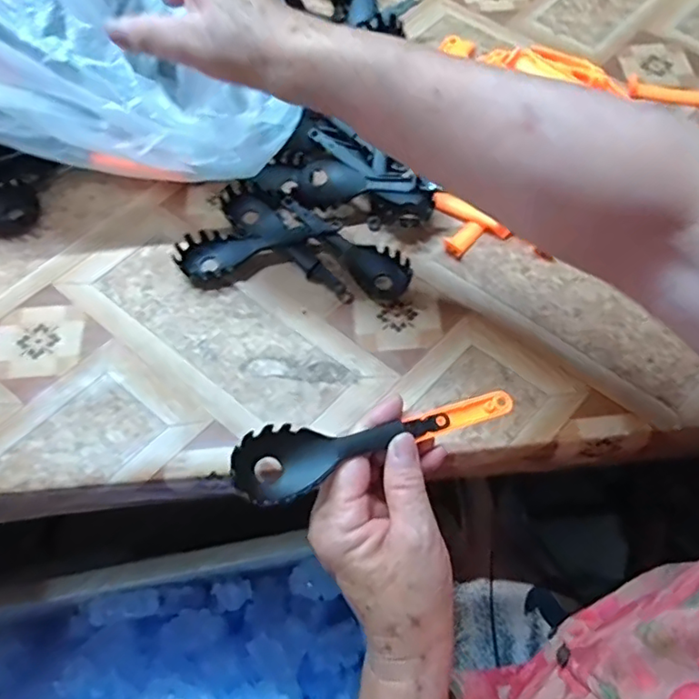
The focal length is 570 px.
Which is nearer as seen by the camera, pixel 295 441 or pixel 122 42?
pixel 295 441

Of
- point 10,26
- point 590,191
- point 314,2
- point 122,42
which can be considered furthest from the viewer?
point 314,2

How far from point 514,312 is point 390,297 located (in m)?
0.09

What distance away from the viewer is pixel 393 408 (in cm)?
32.2

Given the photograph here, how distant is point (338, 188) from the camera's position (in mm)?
441

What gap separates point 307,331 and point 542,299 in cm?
17.9

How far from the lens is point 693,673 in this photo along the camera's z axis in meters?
0.25

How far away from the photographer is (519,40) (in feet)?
1.81

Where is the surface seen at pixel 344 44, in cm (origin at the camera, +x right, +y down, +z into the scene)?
(-0.2, -15.9, 29.8)

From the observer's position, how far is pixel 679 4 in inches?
22.97

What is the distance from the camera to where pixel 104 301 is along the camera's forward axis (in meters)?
0.43

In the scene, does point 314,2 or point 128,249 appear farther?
point 314,2

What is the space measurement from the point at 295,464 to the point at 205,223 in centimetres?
24.3

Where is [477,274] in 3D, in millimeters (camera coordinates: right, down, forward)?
(100, -59, 440)

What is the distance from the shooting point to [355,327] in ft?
1.38

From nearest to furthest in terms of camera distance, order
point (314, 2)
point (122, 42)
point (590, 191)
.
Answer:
point (590, 191) < point (122, 42) < point (314, 2)

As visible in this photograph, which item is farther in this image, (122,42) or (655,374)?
(655,374)

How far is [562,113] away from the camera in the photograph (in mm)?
260

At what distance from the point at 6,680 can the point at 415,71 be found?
0.75 metres

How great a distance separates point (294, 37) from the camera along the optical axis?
30.4 centimetres

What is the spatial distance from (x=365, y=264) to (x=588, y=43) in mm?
347

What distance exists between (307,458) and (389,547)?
0.06 m

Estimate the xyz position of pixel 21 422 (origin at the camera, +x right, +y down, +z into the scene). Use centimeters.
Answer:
(-22.6, 5.0, 39.5)
